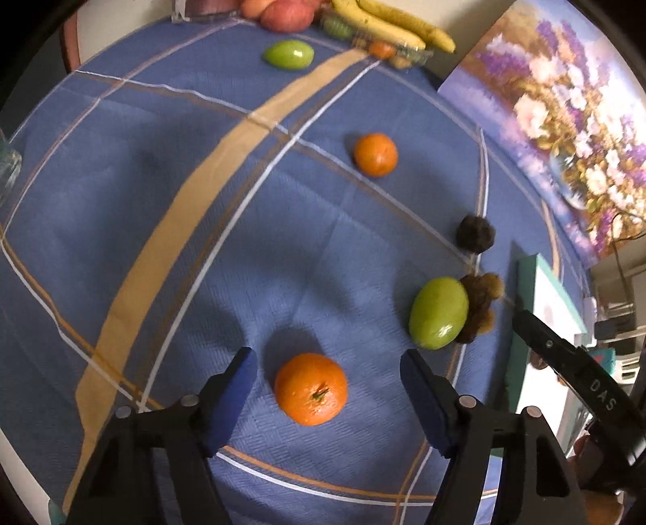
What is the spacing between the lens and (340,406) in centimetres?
11.5

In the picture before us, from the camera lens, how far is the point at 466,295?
0.152 meters

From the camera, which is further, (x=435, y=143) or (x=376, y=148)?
(x=435, y=143)

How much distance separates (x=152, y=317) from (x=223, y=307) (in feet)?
0.144

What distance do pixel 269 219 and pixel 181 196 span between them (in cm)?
6.2

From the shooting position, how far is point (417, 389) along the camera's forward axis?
8.7 cm

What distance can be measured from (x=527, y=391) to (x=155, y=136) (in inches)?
17.65

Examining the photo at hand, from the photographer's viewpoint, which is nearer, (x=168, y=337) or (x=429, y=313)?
(x=168, y=337)

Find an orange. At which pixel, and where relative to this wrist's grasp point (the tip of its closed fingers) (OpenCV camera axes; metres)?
[311, 389], offset (-0.007, 0.015, -0.022)

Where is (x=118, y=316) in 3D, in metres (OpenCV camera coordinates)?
(-0.123, 0.019, 0.107)

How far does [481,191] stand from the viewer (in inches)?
9.22

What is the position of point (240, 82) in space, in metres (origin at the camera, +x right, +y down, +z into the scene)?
(-0.082, -0.192, 0.167)

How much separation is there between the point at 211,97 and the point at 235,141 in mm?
67

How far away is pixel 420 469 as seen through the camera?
0.470 ft

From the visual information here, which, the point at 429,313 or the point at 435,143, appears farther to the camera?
the point at 435,143

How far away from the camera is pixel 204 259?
13.2 cm

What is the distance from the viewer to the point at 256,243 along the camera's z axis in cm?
14.4

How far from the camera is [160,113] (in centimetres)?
13.7
